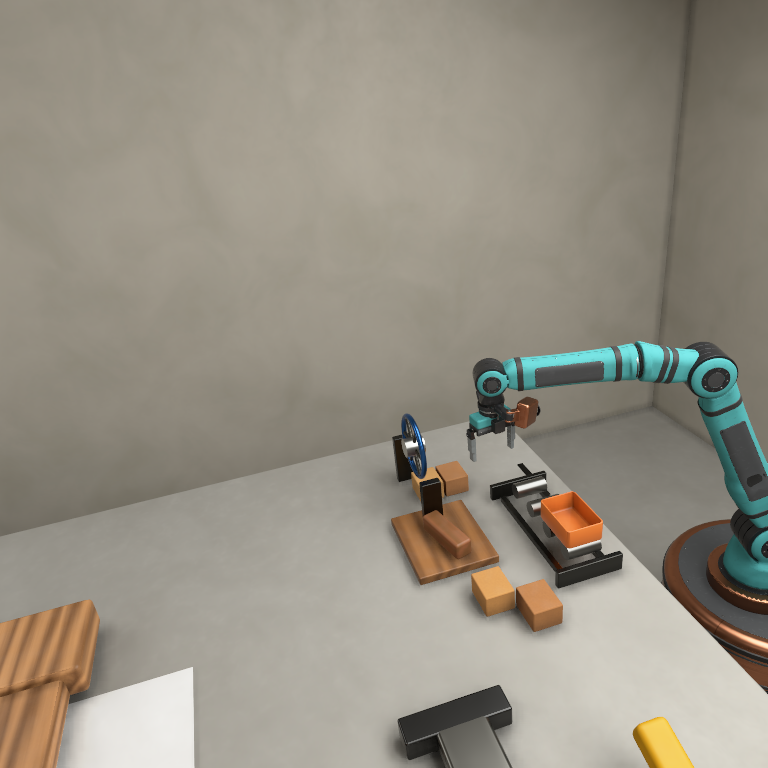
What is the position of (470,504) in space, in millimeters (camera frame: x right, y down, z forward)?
(258, 359, 1874)

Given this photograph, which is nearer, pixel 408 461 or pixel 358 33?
pixel 408 461

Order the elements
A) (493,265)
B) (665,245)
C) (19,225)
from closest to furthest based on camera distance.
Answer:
(19,225) → (493,265) → (665,245)

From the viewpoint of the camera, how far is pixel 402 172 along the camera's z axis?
277.2 cm

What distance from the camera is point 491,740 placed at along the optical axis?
1173mm

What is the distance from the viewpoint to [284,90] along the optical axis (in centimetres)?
250.9

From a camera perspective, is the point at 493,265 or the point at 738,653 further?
the point at 493,265

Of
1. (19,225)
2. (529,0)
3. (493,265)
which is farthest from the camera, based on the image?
(493,265)

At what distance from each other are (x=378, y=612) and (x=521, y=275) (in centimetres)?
206.8

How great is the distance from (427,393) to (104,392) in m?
1.55

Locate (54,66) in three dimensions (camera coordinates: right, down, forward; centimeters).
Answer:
(-118.8, -114.5, 227.0)

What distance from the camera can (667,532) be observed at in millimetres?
2786

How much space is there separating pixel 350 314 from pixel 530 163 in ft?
3.57

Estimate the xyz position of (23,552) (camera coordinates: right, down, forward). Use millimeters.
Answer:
(-1087, 508, 1898)

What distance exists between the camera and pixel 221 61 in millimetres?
2408

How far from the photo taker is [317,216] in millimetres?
2748

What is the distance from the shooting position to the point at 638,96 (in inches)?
115.40

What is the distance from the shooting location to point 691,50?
2876mm

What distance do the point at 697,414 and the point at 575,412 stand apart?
2.060 feet

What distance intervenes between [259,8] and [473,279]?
4.802ft

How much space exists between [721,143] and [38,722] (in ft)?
10.60

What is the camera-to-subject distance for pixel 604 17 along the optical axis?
107.87 inches

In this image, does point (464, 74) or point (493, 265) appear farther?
point (493, 265)
